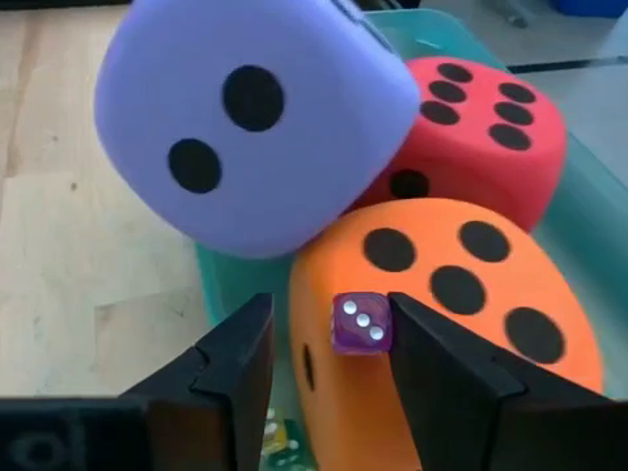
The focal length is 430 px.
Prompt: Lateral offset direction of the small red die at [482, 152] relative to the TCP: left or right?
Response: Right

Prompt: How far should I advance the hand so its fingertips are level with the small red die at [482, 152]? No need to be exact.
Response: 7 centimetres

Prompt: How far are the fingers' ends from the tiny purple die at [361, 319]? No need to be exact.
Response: 1 centimetre

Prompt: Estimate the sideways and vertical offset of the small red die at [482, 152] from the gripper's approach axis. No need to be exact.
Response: Right 6 centimetres and up 3 centimetres

